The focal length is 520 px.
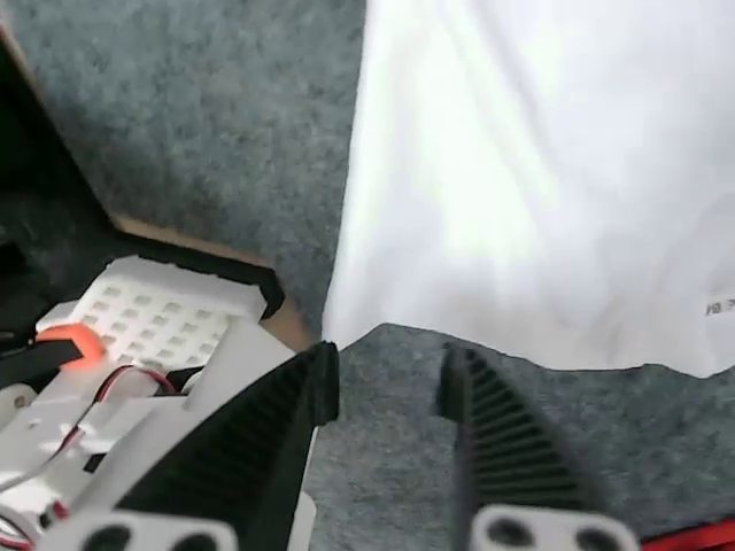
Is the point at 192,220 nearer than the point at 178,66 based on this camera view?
No

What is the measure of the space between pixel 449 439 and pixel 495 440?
0.136m

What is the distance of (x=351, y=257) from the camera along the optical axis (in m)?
0.182

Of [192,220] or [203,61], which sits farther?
[192,220]

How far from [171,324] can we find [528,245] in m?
0.127

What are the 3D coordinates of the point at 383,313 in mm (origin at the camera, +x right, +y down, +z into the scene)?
(1, 14, 193)

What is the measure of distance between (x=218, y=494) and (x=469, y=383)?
0.177 ft

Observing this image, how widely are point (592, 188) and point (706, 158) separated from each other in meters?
0.032

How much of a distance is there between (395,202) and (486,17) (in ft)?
0.194

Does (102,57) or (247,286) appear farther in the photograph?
(247,286)

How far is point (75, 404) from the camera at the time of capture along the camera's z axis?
0.179 m

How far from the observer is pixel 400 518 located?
25.9cm

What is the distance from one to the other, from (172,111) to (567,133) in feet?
0.395

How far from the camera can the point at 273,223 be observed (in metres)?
0.178

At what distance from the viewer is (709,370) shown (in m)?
0.191

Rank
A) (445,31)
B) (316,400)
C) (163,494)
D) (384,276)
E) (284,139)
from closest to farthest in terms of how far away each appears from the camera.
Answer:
(163,494) < (316,400) < (445,31) < (284,139) < (384,276)

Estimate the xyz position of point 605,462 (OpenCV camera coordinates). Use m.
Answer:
(0.096, 0.079, 0.221)

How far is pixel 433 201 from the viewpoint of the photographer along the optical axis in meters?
0.168

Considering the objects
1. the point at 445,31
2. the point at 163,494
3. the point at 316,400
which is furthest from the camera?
the point at 445,31

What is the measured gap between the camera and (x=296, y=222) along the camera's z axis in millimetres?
177

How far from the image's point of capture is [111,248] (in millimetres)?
187

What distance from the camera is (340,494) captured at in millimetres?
254

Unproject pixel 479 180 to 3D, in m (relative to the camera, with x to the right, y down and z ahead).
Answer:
(0.032, -0.030, 0.163)
